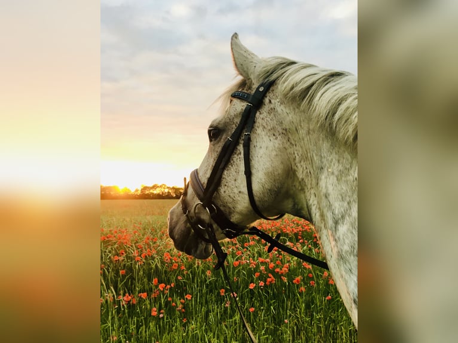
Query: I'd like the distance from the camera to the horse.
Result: around 46.5 inches
